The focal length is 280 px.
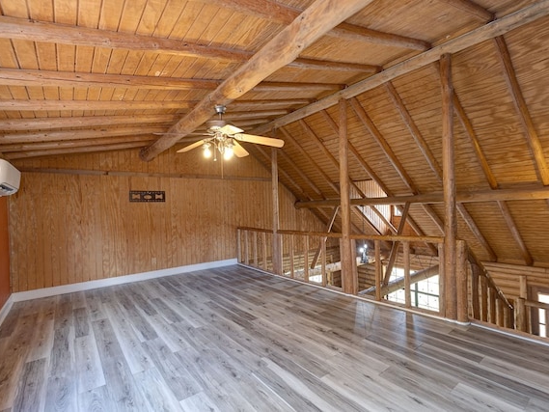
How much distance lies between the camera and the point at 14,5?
67.7 inches

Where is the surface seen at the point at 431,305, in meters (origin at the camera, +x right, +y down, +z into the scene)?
(4.78, 3.02, 8.39)

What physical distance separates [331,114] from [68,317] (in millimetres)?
5223

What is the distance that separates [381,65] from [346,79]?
536mm

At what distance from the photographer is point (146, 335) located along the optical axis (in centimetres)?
331

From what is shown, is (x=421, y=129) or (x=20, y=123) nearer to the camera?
(x=20, y=123)

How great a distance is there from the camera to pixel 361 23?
272 centimetres

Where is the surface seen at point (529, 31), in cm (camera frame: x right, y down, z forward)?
(268, -184, 286)

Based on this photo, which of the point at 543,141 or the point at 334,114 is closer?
the point at 543,141

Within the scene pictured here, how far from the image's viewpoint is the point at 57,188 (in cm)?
523

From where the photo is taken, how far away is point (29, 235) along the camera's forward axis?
4.99 meters

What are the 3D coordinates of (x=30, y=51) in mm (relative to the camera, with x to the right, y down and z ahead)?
(-1777, -1127, 2157)

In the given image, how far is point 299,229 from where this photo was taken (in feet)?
29.0

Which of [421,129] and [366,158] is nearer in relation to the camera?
[421,129]

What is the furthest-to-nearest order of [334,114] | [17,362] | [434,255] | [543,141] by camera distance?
1. [434,255]
2. [334,114]
3. [543,141]
4. [17,362]

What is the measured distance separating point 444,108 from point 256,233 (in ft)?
15.5

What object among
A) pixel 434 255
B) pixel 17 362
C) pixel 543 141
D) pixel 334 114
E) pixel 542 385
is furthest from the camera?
pixel 434 255

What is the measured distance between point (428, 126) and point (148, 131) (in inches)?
172

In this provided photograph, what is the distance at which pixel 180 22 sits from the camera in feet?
7.08

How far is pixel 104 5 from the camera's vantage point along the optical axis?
1.86m

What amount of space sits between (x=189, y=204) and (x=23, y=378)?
4343mm

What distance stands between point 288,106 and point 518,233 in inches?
199

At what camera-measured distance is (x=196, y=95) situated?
11.5 feet
